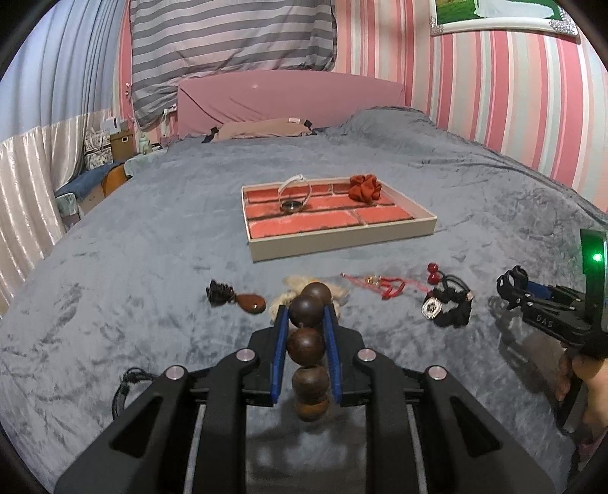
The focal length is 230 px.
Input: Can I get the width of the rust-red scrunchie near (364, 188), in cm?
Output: ~7.4 centimeters
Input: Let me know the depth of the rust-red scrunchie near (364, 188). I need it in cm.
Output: ~48.8 centimeters
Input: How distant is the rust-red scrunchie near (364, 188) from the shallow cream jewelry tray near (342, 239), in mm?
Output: ~205 millimeters
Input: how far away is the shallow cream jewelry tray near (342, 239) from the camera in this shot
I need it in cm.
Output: ~33.9 centimeters
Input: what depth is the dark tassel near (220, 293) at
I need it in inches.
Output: ~9.7 inches
